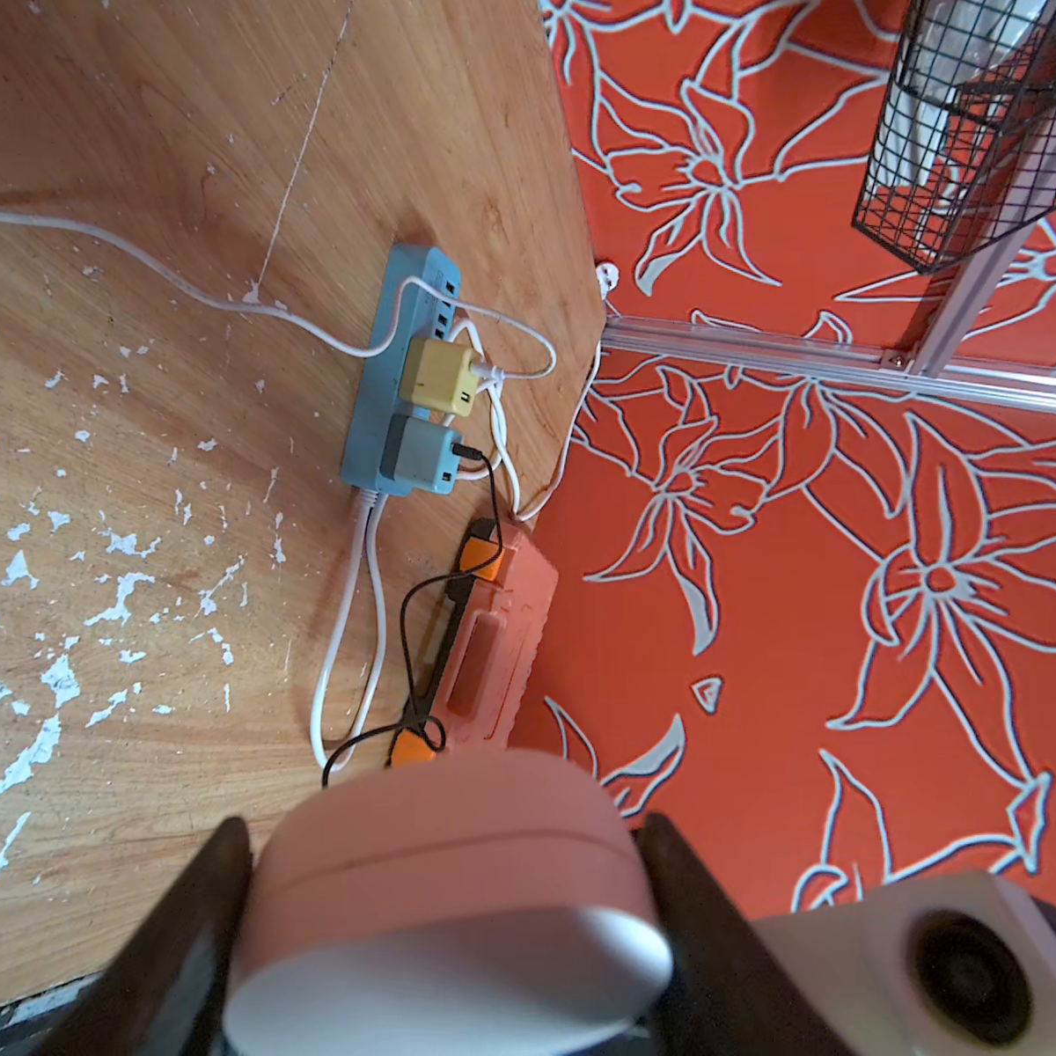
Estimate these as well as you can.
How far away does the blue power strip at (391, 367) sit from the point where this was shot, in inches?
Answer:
15.6 inches.
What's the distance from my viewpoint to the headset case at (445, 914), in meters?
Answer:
Close to 0.064 meters.
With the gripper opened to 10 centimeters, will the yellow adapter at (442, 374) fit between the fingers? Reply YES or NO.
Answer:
YES
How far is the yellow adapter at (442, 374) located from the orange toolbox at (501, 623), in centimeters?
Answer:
Approximately 30.3 centimeters.
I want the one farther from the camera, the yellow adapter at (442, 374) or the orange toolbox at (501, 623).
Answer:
The orange toolbox, by depth.
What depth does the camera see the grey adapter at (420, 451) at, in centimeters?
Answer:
That's 38.2 centimeters.
